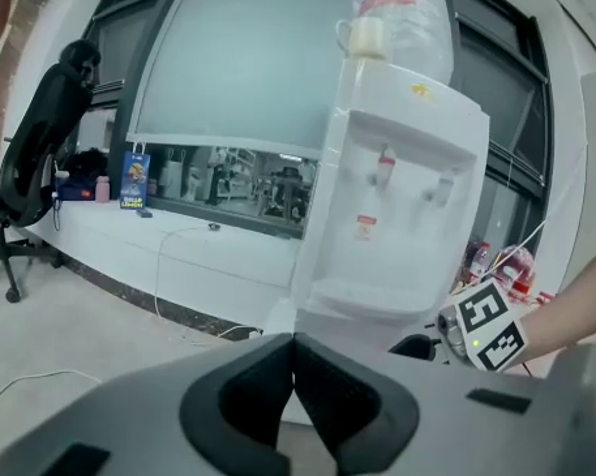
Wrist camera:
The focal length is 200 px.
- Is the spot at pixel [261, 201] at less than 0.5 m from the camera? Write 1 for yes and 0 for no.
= 0
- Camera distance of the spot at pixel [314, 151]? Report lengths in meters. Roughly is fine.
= 0.88
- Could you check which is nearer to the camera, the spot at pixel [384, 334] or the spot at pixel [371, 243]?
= spot at pixel [371, 243]
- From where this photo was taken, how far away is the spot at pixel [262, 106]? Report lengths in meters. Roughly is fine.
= 0.85
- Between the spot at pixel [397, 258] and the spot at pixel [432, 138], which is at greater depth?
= spot at pixel [397, 258]
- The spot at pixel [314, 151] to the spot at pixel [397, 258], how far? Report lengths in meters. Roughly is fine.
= 0.71
